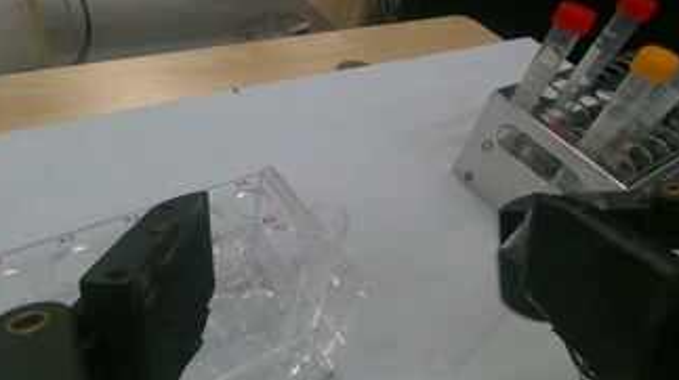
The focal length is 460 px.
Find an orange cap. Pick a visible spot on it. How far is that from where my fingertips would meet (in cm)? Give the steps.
Where the fingertips would meet: pixel (361, 222), depth ~ 11.2 cm
Orange cap: pixel (656, 61), depth ~ 24.7 cm
Forward = object depth - fingertip depth = 24.7 - 11.2 = 13.5 cm
Right of the fingertips ~ 17.3 cm
Down from the fingertips ~ -8.5 cm
Total distance = sqrt(forward**2 + right**2 + down**2) = sqrt(13.5**2 + 17.3**2 + (-8.5)**2) = 23.5 cm
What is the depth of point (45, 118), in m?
0.342
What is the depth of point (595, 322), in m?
0.080
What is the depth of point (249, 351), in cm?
15.7
